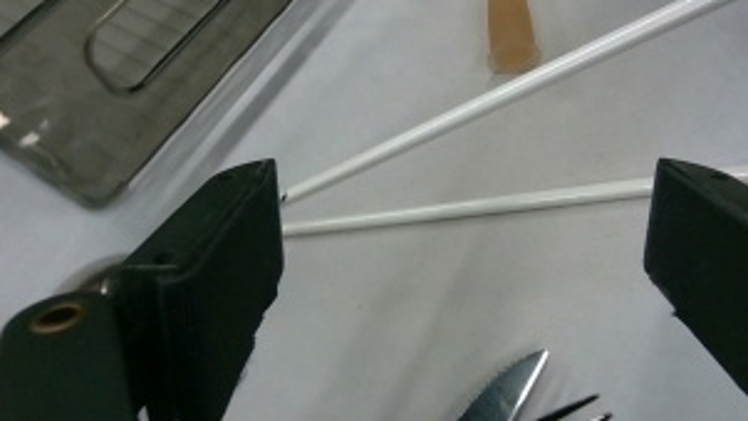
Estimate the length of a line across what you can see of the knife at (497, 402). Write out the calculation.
True size ~ 1.1 cm
Opposite edges: (483, 392), (514, 416)
Size in the image = sqrt((514 - 483)**2 + (416 - 392)**2) = 39 px
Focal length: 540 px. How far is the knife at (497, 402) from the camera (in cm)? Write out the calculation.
Distance = focal length * true size / size in the image = 540 * 1.1 / 39 = 15.2 cm
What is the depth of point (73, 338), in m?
0.06
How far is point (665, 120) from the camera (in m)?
0.21
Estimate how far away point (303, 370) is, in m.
0.17
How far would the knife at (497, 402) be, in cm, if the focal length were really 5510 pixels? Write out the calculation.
Distance = focal length * true size / size in the image = 5510 * 1.1 / 39 = 155.4 cm
